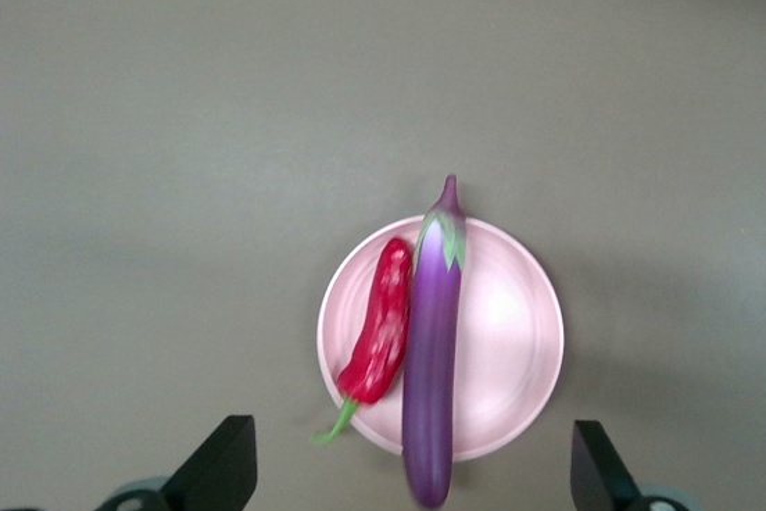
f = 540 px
[INFO] the purple eggplant_width: 3.6 cm
[INFO] length estimate for the purple eggplant: 23.6 cm
[INFO] Euclidean the purple eggplant located at (439, 258)–the chili pepper located at (365, 379): 11.5 cm
